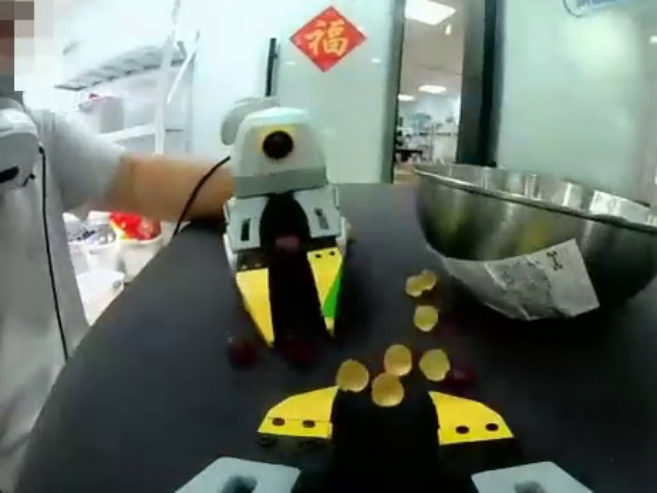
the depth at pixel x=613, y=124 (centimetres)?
Depth: 35.2 centimetres.
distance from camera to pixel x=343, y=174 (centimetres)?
It's 182.8 centimetres away.
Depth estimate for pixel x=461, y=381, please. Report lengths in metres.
Somewhere near 0.119 metres.
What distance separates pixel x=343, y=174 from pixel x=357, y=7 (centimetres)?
About 110.5 centimetres, straight-line.
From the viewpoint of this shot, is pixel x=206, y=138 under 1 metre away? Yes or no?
No.
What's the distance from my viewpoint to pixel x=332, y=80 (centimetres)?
Roughly 160.8 centimetres from the viewpoint.
